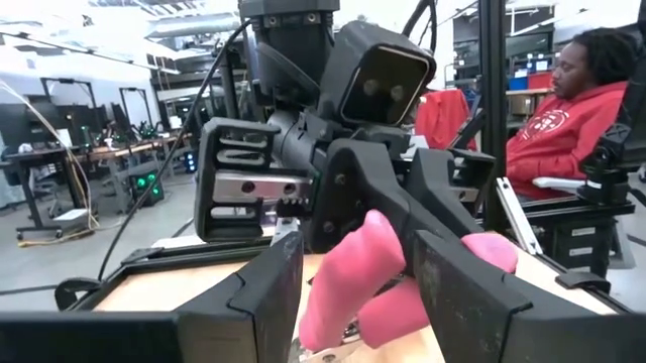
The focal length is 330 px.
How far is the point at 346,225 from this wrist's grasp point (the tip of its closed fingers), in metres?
0.053

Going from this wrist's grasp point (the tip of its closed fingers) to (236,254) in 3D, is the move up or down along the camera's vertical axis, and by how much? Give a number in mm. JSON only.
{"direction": "down", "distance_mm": 115}

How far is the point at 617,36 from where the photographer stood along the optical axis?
1084 mm

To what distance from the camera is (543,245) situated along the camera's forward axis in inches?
25.23

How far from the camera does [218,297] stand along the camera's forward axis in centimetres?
6.3

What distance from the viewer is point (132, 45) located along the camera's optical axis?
498.3 cm

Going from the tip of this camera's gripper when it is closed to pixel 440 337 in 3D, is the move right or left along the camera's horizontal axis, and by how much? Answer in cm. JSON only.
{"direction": "right", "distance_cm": 2.0}

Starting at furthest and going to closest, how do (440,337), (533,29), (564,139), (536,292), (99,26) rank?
(99,26) > (533,29) > (564,139) > (440,337) > (536,292)

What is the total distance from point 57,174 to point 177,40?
8.656 feet

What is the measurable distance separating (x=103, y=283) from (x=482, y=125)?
0.724 meters

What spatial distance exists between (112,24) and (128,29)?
21.8 cm

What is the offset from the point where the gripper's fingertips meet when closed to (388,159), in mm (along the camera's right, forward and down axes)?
(19, 45, -31)

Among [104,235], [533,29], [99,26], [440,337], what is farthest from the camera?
[99,26]

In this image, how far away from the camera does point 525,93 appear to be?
4.148 meters

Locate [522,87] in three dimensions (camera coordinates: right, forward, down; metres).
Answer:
(2.681, 4.419, -1.339)

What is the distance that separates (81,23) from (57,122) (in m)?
1.777

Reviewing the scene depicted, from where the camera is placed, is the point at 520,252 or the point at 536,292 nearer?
the point at 536,292

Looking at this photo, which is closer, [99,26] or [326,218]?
[326,218]

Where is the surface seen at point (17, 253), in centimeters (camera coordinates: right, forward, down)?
(-309.7, 325.3, 68.7)

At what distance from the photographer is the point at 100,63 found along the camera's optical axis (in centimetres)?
487.5

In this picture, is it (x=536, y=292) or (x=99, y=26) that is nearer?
(x=536, y=292)

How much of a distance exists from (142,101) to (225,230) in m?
5.859

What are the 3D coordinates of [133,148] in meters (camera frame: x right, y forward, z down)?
(-2.670, 4.513, -0.509)

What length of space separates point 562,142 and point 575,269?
2.492 ft

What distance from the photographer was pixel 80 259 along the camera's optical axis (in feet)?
9.544

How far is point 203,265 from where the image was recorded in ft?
2.068

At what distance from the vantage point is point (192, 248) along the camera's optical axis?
2.225 ft
